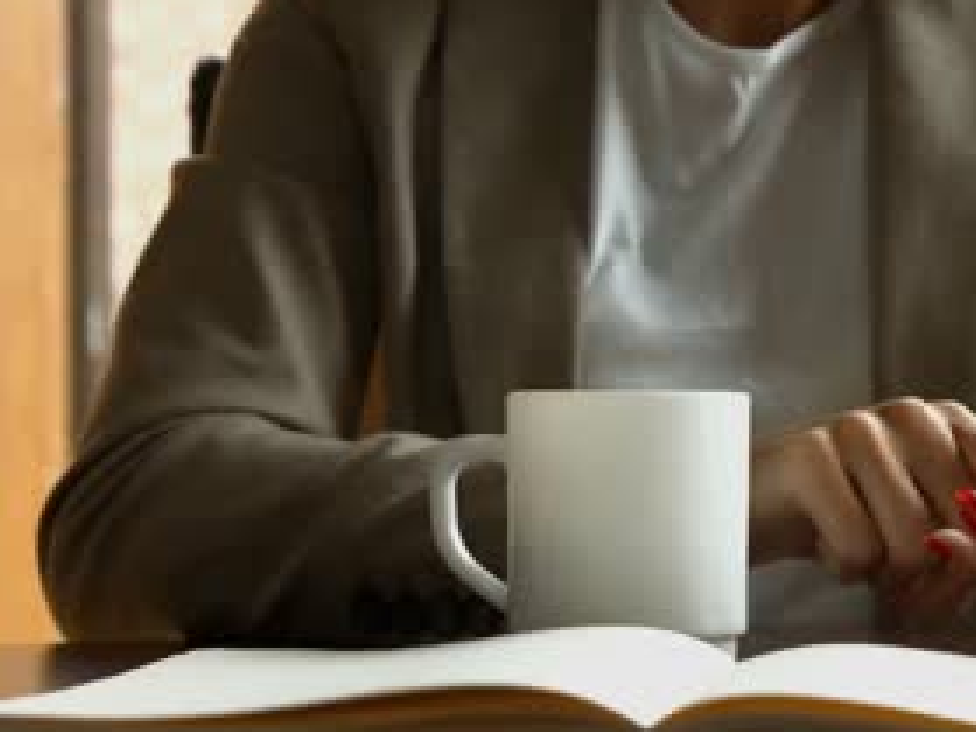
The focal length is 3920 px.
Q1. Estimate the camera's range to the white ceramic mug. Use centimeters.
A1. Roughly 147 centimetres from the viewpoint.

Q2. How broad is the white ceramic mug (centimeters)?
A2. Approximately 9 centimetres.

